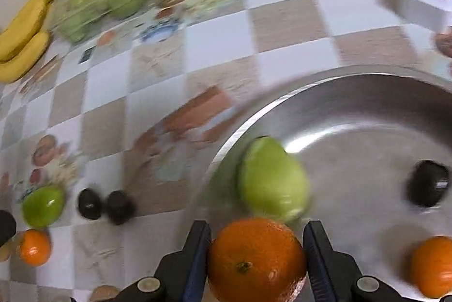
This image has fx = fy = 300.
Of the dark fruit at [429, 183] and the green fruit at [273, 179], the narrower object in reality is the dark fruit.
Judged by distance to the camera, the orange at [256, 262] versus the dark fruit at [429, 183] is closer.
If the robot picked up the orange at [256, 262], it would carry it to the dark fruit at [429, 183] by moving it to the right in the frame.
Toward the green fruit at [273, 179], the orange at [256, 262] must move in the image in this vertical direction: up.
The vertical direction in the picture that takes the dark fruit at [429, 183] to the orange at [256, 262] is down.
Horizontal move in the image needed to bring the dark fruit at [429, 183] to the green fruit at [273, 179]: left.
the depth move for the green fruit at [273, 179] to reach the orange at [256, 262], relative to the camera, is closer
